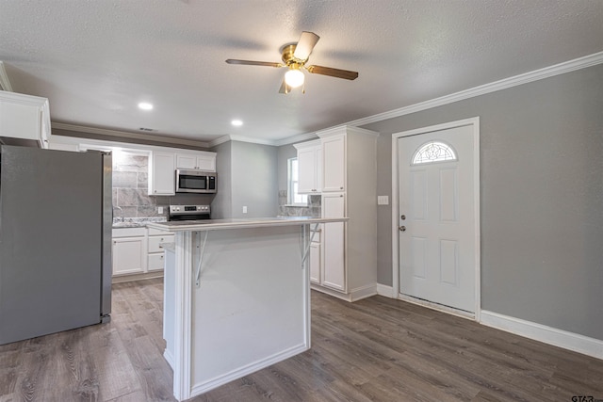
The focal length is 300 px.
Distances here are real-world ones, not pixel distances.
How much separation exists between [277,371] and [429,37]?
2.66m

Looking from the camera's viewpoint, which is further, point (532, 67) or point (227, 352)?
point (532, 67)

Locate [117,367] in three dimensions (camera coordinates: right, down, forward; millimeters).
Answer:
(-1389, 1258, 2260)

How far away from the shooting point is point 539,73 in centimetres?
267

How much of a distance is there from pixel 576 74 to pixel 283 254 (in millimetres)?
2875

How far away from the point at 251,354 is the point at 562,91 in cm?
337

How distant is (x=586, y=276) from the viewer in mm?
2467

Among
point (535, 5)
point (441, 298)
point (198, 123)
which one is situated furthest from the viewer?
point (198, 123)

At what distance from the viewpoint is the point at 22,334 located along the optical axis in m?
2.72

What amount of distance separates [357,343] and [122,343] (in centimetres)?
209

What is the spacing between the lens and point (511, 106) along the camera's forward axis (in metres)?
2.89

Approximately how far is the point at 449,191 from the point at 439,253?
28.6 inches

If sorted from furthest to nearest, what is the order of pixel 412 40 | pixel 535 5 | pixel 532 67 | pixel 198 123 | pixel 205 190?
pixel 205 190
pixel 198 123
pixel 532 67
pixel 412 40
pixel 535 5

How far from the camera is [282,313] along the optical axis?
7.77ft

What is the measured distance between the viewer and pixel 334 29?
2.05 meters

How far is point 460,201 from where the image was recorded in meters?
3.27

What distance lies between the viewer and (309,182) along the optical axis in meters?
4.52

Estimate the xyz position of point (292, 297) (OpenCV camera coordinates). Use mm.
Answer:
(-73, 782, 2438)

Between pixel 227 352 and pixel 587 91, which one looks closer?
pixel 227 352

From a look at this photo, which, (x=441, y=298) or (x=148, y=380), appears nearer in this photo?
(x=148, y=380)

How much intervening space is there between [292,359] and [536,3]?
2.89 metres

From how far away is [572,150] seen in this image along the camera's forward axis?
254cm

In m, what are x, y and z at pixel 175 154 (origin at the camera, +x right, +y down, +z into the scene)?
(-2.23, -0.82, 5.30)
